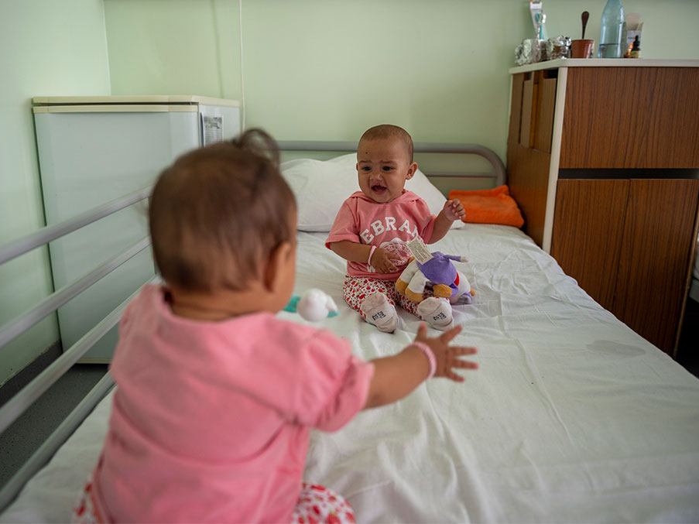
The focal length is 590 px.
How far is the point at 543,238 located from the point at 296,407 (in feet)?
6.05

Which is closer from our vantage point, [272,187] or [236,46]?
[272,187]

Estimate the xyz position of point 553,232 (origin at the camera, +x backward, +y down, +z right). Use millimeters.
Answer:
(-2330, -116, 807)

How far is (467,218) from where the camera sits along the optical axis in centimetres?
255

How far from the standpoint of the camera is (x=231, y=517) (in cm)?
70

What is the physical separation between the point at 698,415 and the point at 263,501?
2.72 feet

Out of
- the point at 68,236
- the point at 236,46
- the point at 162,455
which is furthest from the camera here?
the point at 236,46

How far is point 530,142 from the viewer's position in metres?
2.50

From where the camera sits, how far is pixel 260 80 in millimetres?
2777

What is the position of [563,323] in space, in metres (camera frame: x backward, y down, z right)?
(-1.53, 0.16, 0.55)

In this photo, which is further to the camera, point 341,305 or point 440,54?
point 440,54

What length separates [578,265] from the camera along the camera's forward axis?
2.37m

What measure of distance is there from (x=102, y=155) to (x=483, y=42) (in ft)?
5.77

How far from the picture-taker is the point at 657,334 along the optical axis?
2.44 metres

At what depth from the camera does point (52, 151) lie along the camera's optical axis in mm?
2074

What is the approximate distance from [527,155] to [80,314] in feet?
6.34

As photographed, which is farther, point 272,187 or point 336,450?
point 336,450

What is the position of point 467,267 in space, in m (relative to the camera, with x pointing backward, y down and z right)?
(-1.99, 0.02, 0.40)

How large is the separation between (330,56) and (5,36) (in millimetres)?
1363

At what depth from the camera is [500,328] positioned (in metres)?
1.51

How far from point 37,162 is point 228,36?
3.56ft

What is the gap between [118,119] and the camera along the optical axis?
2.07m

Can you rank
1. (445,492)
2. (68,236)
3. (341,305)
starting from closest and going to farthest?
1. (445,492)
2. (341,305)
3. (68,236)
